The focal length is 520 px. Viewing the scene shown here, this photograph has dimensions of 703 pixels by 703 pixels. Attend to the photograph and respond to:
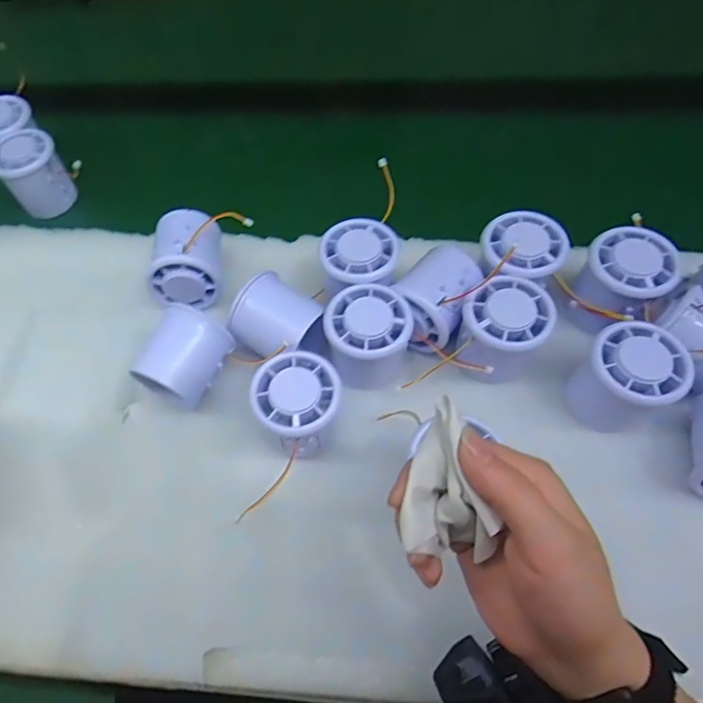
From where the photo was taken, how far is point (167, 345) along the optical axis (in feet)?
1.09

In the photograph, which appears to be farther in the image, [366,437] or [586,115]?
[586,115]

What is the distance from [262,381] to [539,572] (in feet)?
0.62

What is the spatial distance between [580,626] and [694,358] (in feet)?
0.71

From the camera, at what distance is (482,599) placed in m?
0.23

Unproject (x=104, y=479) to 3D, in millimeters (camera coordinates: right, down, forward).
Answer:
(-171, 89, 340)

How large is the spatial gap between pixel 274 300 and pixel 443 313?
0.11 meters

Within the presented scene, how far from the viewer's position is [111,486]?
33.8cm

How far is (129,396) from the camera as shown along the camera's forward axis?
368 millimetres

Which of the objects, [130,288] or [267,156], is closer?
[130,288]

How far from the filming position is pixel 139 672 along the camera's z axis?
28.3 cm

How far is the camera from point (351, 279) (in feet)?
1.17

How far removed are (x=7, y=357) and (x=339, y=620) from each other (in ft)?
1.04

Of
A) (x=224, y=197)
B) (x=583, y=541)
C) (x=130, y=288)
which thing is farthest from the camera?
(x=224, y=197)

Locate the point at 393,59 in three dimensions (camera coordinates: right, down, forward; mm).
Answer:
(67, -482, 907)

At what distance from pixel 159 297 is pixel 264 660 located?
26.2 centimetres

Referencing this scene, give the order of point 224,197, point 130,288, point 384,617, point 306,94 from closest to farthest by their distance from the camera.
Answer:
point 384,617
point 130,288
point 306,94
point 224,197

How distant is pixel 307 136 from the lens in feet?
3.29

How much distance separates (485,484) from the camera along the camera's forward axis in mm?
195

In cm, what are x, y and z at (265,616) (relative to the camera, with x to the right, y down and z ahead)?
(-5.2, 16.2, 30.0)

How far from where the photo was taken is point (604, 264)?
1.189 feet

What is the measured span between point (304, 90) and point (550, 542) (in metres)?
0.93

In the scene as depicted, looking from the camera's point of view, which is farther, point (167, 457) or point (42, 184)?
point (42, 184)
